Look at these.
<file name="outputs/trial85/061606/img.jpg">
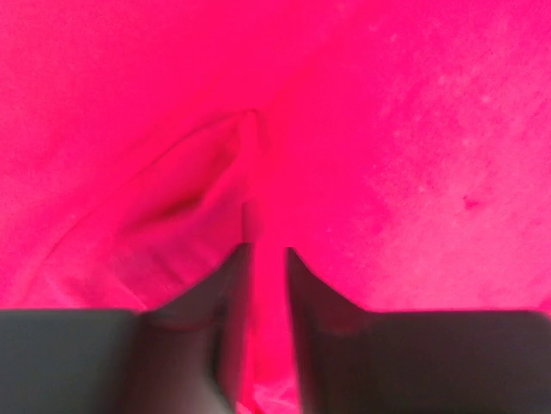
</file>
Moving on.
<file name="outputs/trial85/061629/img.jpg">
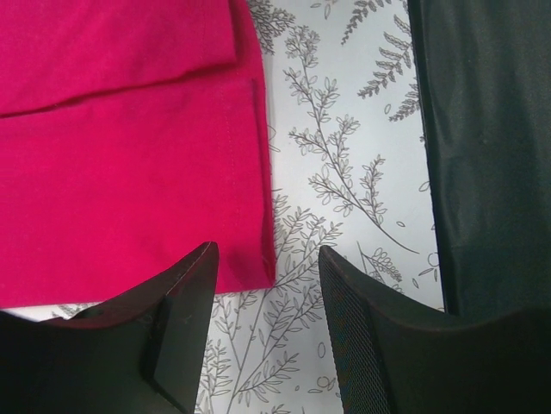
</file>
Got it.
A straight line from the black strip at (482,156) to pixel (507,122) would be 2 centimetres long.
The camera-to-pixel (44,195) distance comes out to 19 centimetres.
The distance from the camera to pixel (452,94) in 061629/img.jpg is 16 centimetres.
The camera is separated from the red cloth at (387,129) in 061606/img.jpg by 14 centimetres.
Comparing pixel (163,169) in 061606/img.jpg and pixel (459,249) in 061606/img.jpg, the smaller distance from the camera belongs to pixel (163,169) in 061606/img.jpg.
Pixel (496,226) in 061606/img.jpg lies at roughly 17 centimetres from the camera.
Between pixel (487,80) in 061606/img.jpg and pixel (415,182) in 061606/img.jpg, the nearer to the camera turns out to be pixel (487,80) in 061606/img.jpg.
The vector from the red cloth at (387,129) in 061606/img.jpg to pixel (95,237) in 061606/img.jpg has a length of 15 centimetres.
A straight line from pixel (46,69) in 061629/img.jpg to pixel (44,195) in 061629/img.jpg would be 7 centimetres long.
